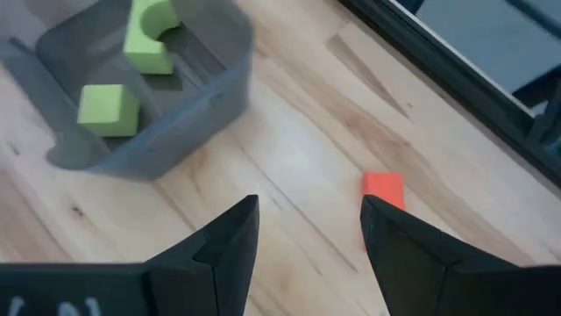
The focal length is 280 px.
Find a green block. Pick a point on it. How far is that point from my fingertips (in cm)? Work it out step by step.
Where the fingertips would meet: at (311, 207), depth ≈ 10.9 cm
Green block: at (110, 104), depth ≈ 20.8 cm
Ahead = object depth − fingertip depth = 20.8 − 10.9 = 9.9 cm
Right of the fingertips ≈ -13.9 cm
Down from the fingertips ≈ -5.8 cm
Straight-line distance = √(ahead² + right² + down²) = √(9.9² + (-13.9)² + (-5.8)²) = 18.0 cm
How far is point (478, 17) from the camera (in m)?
0.279
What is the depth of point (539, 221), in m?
0.227
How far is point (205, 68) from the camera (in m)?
0.255
